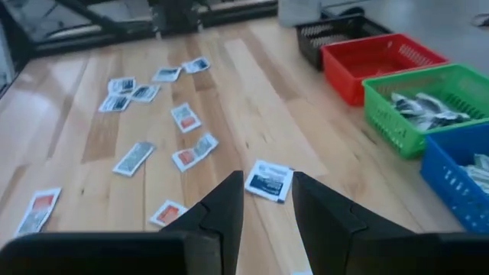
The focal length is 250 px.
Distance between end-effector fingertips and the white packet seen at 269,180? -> 7.5in
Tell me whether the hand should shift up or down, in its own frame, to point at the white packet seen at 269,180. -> down
